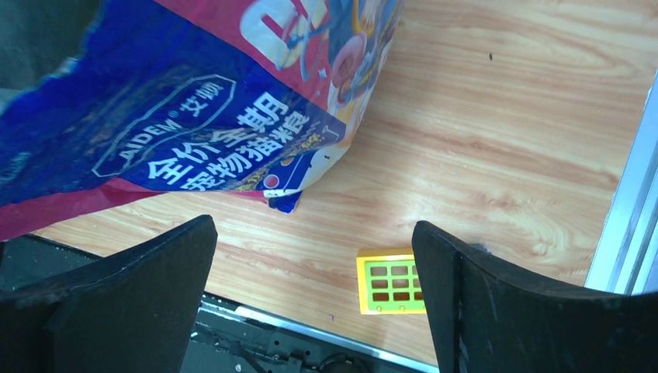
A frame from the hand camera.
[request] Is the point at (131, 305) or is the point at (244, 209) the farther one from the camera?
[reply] the point at (244, 209)
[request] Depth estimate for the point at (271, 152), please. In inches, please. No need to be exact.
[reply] around 8 in
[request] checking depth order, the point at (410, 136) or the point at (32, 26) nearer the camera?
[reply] the point at (32, 26)
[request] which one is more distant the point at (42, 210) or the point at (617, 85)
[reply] the point at (617, 85)
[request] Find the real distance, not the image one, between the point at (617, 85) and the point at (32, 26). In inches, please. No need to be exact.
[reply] around 18 in
